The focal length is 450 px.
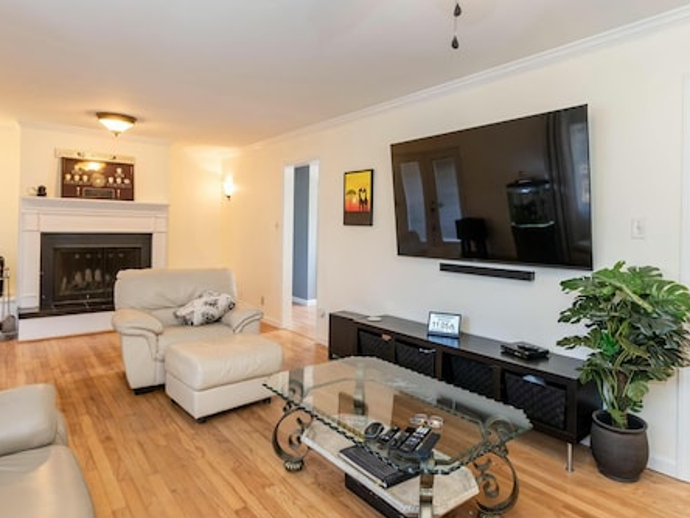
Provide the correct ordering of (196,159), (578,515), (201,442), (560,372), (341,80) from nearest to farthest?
1. (578,515)
2. (560,372)
3. (201,442)
4. (341,80)
5. (196,159)

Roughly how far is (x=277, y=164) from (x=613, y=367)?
4.63 metres

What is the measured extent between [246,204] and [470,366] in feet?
14.8

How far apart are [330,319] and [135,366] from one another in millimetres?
1587

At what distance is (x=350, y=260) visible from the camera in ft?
15.5

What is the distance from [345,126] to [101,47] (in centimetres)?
227

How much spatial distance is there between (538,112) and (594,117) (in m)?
0.39

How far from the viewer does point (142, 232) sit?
6.27 m

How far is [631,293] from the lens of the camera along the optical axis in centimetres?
205

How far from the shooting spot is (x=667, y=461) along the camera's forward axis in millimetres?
2350

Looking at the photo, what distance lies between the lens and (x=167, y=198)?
6.60 metres

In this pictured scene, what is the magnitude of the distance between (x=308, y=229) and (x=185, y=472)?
5.62 metres

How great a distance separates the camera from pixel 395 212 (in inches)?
159

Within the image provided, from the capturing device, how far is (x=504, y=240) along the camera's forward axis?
3.04m

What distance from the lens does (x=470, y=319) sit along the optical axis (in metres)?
3.44

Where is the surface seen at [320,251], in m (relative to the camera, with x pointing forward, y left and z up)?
(5.15, 0.25, 0.10)

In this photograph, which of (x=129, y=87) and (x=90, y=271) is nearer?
(x=129, y=87)

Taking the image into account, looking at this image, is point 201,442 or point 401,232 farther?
point 401,232

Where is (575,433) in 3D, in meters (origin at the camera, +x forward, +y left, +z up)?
(2.39, -1.26, -0.94)

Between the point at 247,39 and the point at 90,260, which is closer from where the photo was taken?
the point at 247,39

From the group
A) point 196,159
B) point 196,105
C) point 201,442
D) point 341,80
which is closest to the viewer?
point 201,442

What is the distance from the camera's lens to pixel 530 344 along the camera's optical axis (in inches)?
117

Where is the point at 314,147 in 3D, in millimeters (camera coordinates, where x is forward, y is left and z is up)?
(5179, 327, 1291)
